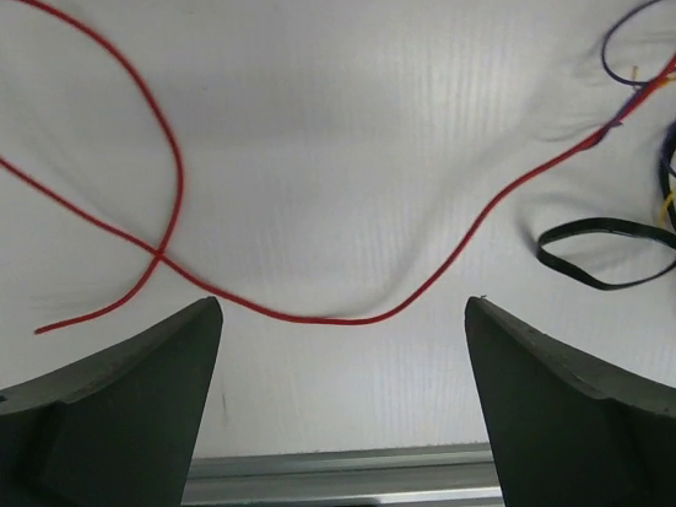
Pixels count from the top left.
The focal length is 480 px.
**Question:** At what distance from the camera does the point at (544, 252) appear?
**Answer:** 271 mm

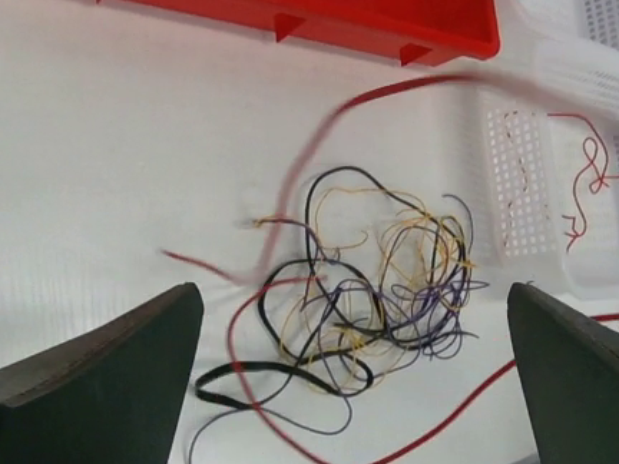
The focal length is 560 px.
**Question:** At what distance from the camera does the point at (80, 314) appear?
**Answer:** 381 mm

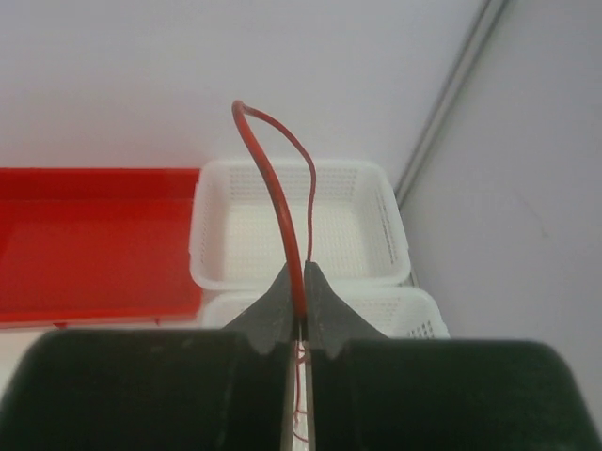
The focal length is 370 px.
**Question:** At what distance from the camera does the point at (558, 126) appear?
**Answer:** 428 mm

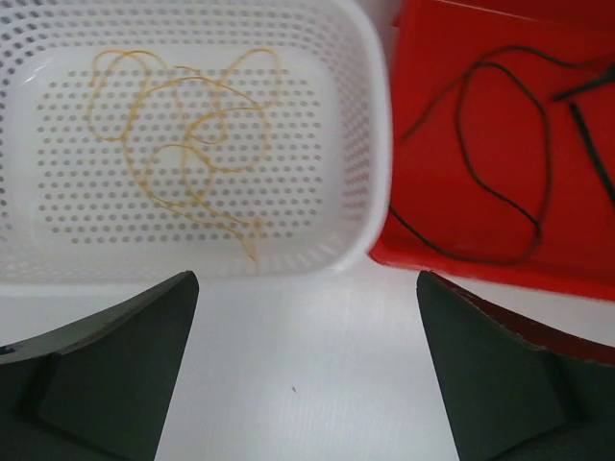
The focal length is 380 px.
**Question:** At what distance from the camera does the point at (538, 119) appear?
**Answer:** 386 mm

